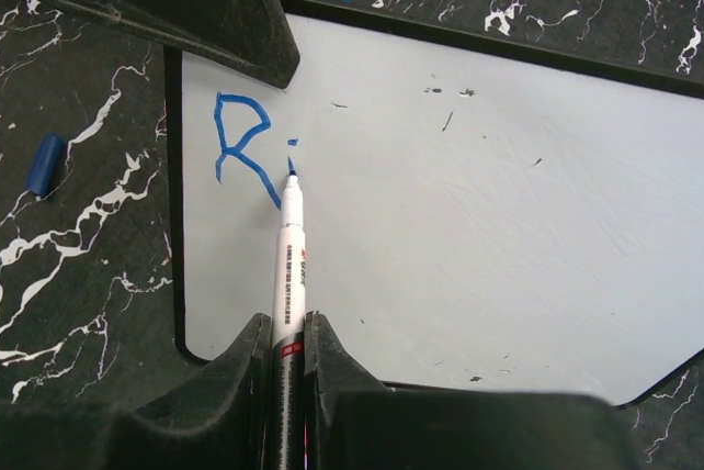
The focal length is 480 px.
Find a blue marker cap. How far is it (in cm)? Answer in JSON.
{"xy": [52, 143], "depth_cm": 30.8}
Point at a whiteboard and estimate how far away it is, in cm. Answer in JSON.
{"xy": [543, 211], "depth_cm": 20.1}
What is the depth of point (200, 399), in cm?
8.4
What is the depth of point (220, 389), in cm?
8.9
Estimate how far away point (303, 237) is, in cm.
16.5
